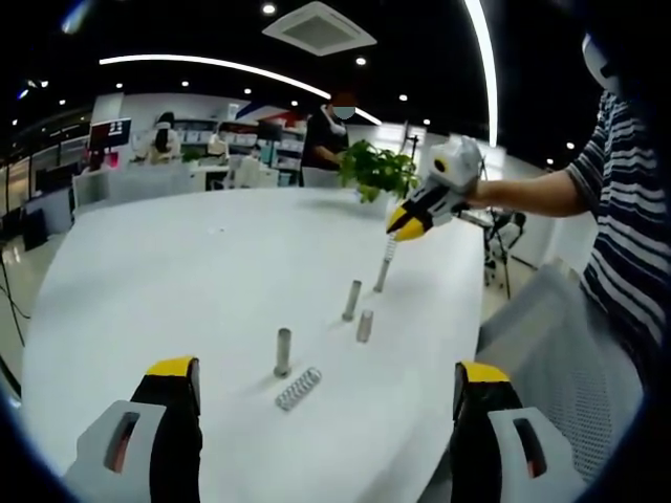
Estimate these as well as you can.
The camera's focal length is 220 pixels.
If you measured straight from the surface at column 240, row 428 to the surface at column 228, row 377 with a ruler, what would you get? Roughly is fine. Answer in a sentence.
The actual distance between the surface at column 240, row 428 and the surface at column 228, row 377 is close to 0.06 m.
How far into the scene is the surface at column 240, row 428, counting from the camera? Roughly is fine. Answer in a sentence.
The depth at the surface at column 240, row 428 is 0.13 m.
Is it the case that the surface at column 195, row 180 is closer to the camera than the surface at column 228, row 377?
No.
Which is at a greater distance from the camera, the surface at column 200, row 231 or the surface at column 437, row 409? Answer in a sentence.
As for the surface at column 200, row 231 and the surface at column 437, row 409, the farther away is the surface at column 200, row 231.
